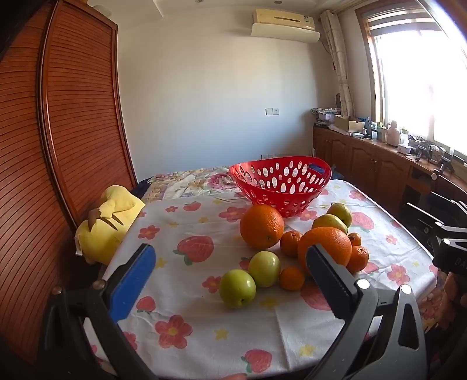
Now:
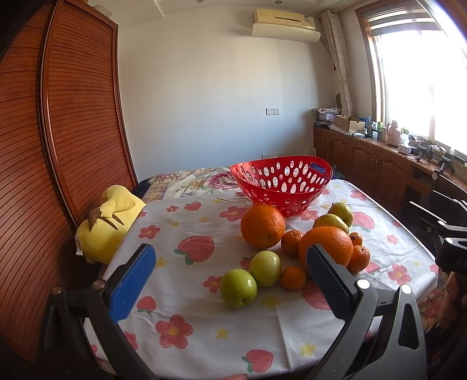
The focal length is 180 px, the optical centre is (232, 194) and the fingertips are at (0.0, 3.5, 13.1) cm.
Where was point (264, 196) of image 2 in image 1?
[263, 197]
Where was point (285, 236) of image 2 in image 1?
[284, 236]
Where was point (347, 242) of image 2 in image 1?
[346, 242]
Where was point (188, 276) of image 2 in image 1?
[187, 276]
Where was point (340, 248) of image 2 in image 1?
[339, 249]
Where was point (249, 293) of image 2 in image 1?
[248, 294]
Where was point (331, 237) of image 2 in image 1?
[330, 237]
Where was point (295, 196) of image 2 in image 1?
[294, 196]
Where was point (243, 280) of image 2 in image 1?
[242, 281]
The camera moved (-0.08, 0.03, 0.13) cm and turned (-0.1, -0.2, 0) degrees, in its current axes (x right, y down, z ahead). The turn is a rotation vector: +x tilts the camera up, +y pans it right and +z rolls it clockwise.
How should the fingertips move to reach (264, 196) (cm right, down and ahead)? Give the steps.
Same point in image 1: (263, 197)
Lens distortion: small
Without the rotation = (263, 197) rotated by (0.1, 0.2, 0) degrees = (264, 197)
Disparity in y = 197 − 196 = 1 px, too small to triangulate
Depth by eye ≈ 34.1 cm
Right of the camera ≈ 6.3 cm
Down from the camera ≈ 0.5 cm
Offset = (right, down, depth) − fingertips = (6.3, 0.5, 34.1) − (0.0, 3.5, 13.1) = (6.3, -3.0, 21.0) cm
Is that point where the fingertips would close? no
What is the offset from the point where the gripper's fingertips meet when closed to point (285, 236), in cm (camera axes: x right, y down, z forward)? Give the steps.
Same point in image 1: (284, 236)
Lens distortion: small
Without the rotation = (284, 236) rotated by (0.1, 0.2, 0) degrees = (285, 236)
Disparity in x = 285 − 285 = 0 px, too small to triangulate
Depth by eye ≈ 29.4 cm
Right of the camera ≈ 9.2 cm
Down from the camera ≈ 7.2 cm
Offset = (right, down, depth) − fingertips = (9.2, 7.2, 29.4) − (0.0, 3.5, 13.1) = (9.2, 3.7, 16.3) cm
Is that point where the fingertips would close? no
